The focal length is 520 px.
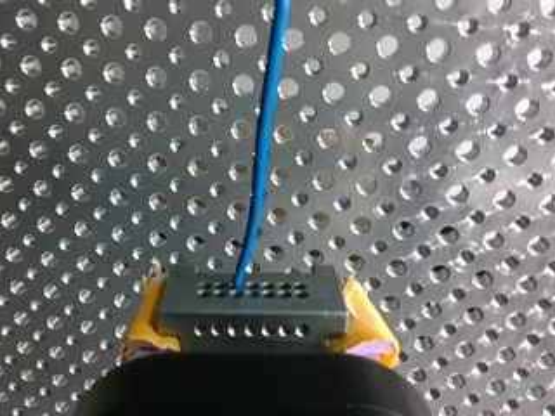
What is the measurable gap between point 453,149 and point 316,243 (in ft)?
0.247

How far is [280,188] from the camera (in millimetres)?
249

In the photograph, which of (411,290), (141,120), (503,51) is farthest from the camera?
(411,290)

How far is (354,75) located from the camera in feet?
0.755

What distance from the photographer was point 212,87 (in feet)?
0.773

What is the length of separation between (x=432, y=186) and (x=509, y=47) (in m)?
0.064

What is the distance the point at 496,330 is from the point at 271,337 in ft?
0.636

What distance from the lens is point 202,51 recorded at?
23.1 cm

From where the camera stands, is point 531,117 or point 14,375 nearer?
point 531,117

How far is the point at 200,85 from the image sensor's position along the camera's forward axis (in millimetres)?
237

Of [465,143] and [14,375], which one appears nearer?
[465,143]

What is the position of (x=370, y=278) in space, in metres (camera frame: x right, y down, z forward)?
(0.047, 0.035, 0.266)

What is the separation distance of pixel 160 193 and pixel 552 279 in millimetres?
191

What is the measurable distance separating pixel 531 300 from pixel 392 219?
0.258 feet

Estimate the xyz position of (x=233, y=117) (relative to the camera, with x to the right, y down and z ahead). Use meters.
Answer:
(-0.020, -0.042, 0.240)

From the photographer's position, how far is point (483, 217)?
24.7 cm

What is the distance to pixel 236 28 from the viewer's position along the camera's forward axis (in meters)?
0.226

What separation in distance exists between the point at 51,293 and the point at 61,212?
0.169 ft

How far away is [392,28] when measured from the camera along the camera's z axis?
0.222 m

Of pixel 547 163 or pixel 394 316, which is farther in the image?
pixel 394 316

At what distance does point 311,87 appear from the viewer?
23.2 cm

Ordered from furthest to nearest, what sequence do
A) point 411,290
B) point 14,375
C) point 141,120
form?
1. point 14,375
2. point 411,290
3. point 141,120

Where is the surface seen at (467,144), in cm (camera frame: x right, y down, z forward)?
(8.3, -2.8, 23.7)
